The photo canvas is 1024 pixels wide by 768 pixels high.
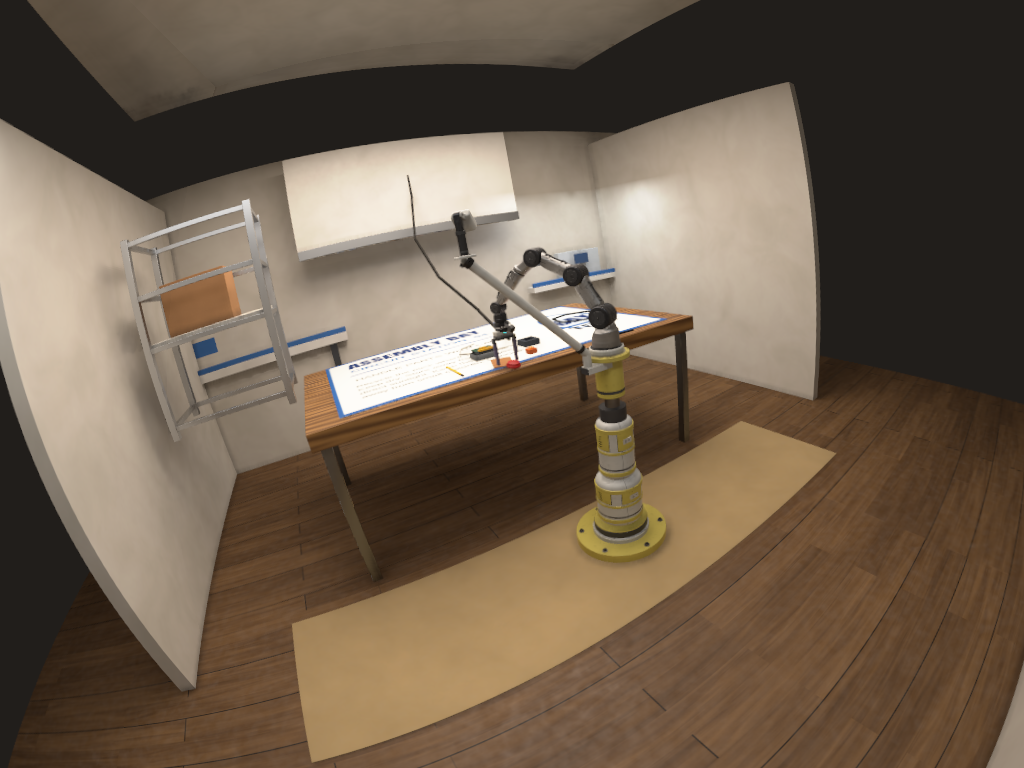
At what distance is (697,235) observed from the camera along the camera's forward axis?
130.50 inches

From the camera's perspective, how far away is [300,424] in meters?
3.444

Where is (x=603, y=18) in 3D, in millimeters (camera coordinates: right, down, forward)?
(772, -3082, 2748)

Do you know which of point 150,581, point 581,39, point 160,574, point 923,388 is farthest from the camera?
point 581,39

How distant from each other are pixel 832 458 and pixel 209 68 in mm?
4929

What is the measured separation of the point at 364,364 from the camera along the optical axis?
8.426 ft

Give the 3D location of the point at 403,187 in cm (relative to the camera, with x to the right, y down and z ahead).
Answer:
(-84.5, -153.1, 311.9)

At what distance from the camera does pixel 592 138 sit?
4123mm

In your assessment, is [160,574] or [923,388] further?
[923,388]

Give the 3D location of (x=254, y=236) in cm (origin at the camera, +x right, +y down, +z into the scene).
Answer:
(-123.6, -70.8, 177.7)

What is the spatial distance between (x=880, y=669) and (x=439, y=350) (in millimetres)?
2610

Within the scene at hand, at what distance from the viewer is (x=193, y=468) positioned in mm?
2252

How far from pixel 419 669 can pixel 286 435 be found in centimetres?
267.4

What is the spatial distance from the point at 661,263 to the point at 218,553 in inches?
164.96

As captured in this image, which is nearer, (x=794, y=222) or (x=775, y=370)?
(x=794, y=222)

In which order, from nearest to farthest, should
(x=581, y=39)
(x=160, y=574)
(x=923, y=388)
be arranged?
1. (x=160, y=574)
2. (x=923, y=388)
3. (x=581, y=39)

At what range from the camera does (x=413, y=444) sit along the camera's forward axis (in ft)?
10.920

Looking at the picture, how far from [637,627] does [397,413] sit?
1.240 meters

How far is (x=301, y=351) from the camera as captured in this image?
10.708 ft

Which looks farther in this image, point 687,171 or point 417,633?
point 687,171

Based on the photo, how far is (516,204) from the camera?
3918 millimetres

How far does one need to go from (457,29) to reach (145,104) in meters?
2.621

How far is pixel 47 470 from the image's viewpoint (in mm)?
838
